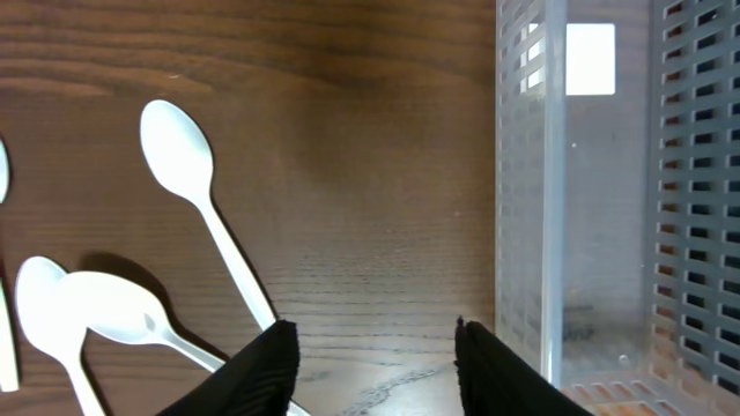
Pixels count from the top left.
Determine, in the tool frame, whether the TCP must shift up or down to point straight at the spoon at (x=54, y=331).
down

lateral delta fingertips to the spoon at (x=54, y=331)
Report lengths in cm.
left: 19.2 centimeters

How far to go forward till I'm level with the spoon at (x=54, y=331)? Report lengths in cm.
~9.8 centimeters

